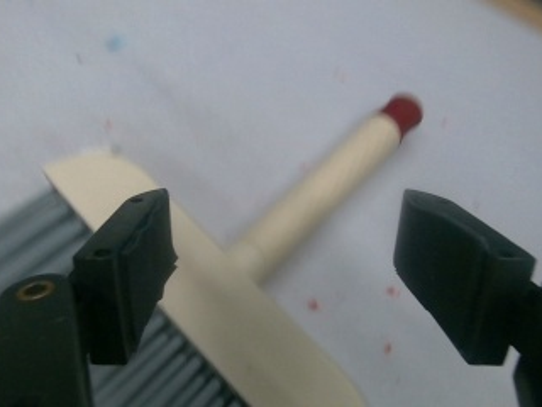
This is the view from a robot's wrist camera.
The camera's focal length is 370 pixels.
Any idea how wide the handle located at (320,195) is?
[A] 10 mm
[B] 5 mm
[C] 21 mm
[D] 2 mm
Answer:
C
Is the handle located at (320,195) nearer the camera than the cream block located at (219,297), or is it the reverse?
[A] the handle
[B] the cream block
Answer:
B
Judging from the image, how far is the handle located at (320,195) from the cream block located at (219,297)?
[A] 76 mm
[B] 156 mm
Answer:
A
